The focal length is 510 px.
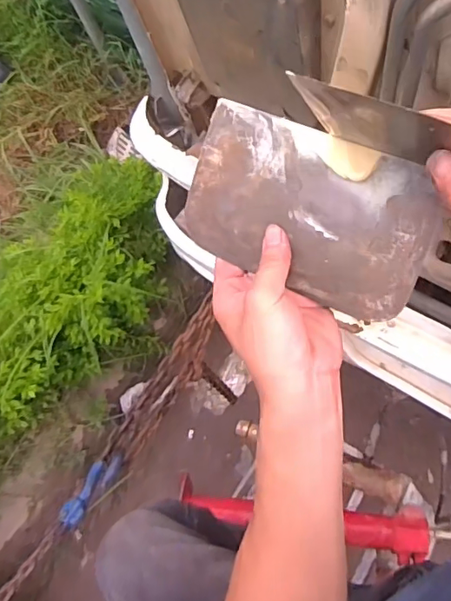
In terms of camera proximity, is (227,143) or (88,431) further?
(88,431)

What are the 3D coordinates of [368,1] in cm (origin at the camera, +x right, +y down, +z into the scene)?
(16.3, -34.3, 51.6)

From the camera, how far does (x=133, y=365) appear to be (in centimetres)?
226.4

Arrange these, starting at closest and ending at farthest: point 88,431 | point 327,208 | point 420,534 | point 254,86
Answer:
point 327,208, point 254,86, point 420,534, point 88,431

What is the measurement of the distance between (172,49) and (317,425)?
893mm

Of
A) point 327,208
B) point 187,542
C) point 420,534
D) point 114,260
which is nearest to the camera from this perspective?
point 327,208

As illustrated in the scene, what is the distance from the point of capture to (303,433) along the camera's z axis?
352 millimetres

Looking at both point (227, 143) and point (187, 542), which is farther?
point (187, 542)

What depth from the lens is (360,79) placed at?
61.8 cm

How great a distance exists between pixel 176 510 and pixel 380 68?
674mm

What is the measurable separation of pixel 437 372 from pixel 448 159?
100.3 cm

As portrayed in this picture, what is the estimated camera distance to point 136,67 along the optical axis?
244.9 cm

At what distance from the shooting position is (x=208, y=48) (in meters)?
0.807

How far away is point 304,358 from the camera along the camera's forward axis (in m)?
0.342

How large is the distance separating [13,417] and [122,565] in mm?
1338

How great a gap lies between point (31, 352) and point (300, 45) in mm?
1581

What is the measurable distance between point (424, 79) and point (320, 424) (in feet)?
1.596

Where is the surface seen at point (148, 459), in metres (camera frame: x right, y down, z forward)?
(-0.264, 0.574, 2.185)

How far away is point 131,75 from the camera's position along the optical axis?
250.0cm

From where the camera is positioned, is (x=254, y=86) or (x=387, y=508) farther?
(x=387, y=508)

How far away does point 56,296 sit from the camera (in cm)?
196.7

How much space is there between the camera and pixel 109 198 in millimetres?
2038

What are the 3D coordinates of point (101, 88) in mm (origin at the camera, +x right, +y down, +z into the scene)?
(-613, -1101, 2596)
